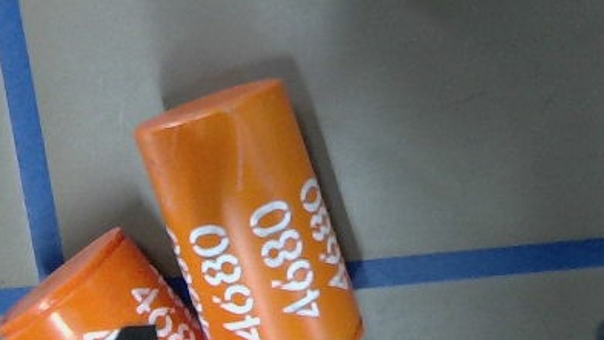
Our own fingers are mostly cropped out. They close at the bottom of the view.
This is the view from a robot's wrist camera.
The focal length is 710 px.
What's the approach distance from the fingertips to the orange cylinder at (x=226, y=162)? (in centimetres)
3.2
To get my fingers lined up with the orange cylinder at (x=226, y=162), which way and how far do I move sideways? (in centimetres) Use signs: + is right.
-3.9
